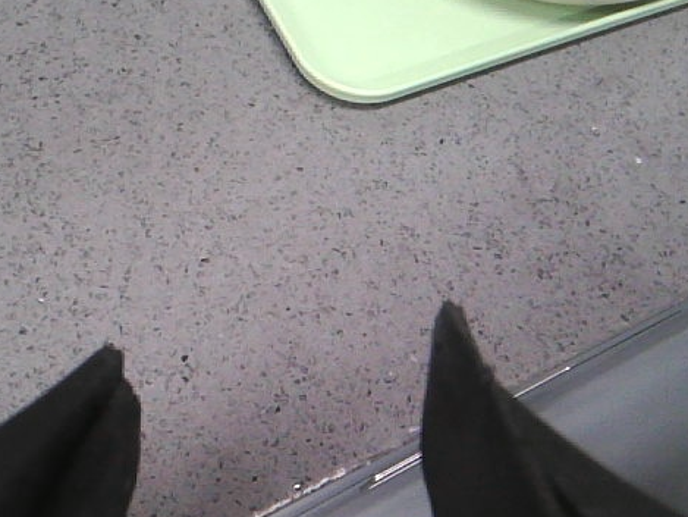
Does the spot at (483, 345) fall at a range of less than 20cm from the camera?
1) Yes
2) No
2
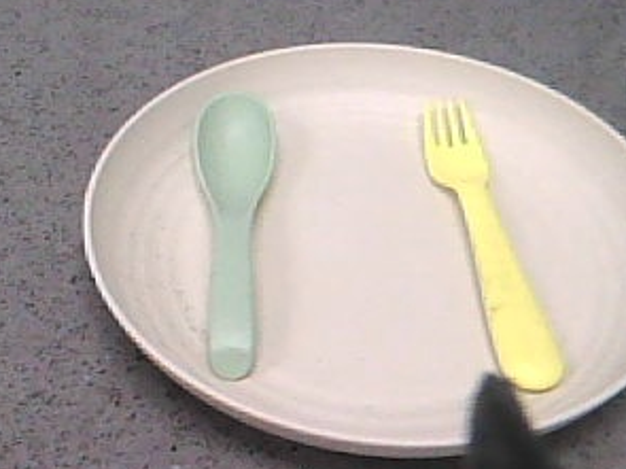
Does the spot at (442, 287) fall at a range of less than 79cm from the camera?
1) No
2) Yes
2
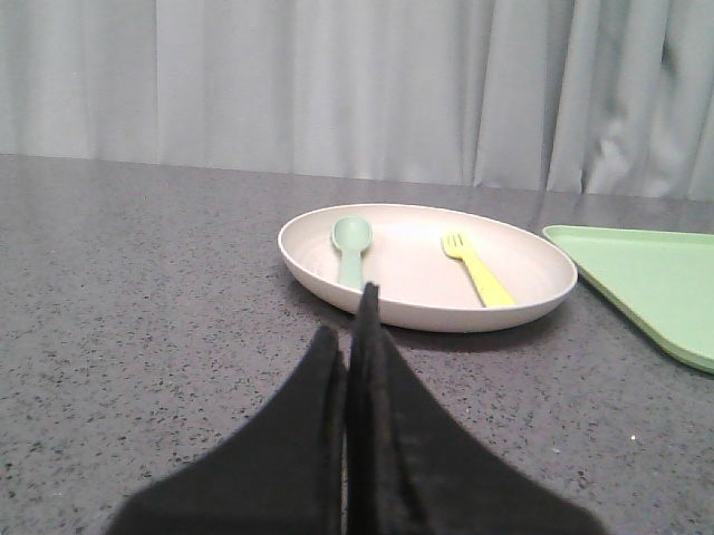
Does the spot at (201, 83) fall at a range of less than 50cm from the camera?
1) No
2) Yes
1
